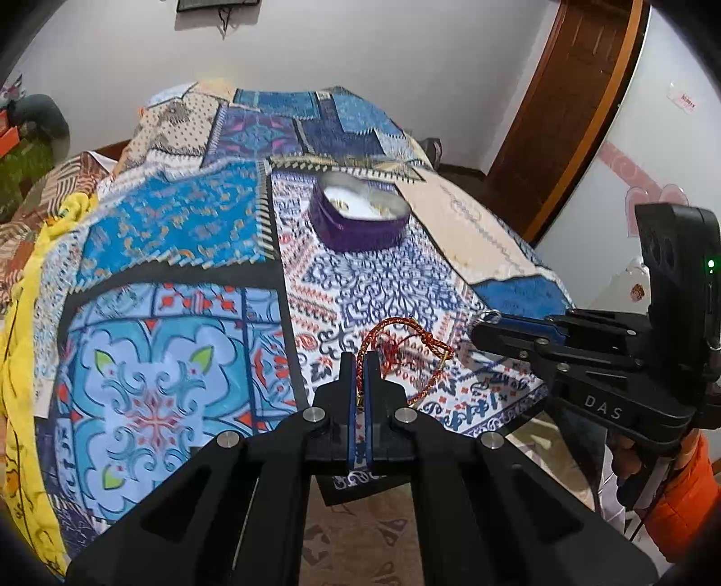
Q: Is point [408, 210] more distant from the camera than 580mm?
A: No.
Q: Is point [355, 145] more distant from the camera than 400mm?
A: Yes.
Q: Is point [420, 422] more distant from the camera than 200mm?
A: No.
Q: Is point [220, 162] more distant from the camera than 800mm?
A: No.
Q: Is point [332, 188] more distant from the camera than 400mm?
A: No.
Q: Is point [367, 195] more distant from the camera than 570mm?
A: No.
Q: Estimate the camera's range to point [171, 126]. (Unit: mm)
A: 398mm.
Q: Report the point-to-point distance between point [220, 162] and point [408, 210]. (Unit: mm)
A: 325mm.
